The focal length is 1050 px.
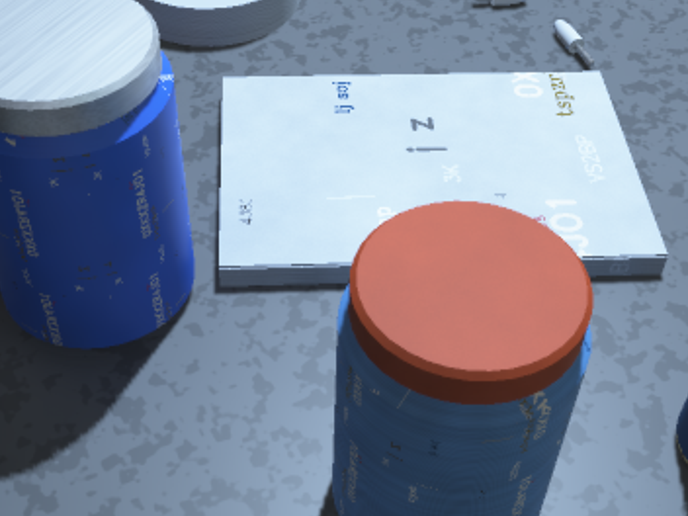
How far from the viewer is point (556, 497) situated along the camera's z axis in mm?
394

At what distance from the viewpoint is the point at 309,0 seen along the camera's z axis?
624mm

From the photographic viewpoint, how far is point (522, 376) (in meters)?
0.288

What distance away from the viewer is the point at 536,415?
0.301 m

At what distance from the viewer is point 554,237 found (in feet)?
1.061

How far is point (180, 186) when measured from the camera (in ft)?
1.363

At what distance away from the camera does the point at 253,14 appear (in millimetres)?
584

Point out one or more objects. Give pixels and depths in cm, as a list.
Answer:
- jar [71, 159]: 36.0 cm
